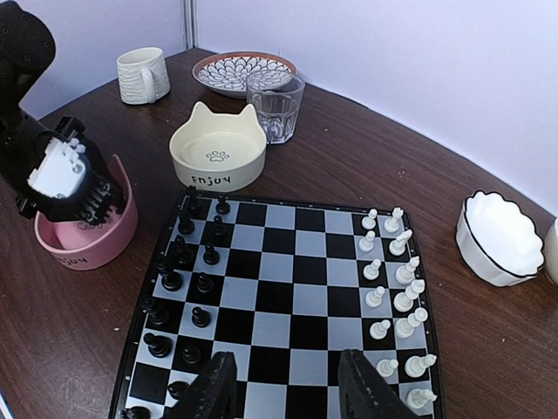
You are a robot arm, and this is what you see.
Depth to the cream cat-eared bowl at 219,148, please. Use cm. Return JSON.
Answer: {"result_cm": 40.2}
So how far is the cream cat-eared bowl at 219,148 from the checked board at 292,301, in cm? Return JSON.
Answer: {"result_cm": 24.1}
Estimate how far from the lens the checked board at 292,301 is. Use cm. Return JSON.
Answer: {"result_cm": 25.7}
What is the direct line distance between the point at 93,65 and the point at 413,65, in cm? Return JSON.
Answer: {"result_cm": 70.4}
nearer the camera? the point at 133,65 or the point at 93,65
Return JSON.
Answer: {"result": "point at 133,65"}
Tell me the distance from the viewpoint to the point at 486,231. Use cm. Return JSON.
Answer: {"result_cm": 34.3}
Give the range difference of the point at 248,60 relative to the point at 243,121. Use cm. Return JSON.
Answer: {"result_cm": 19.7}
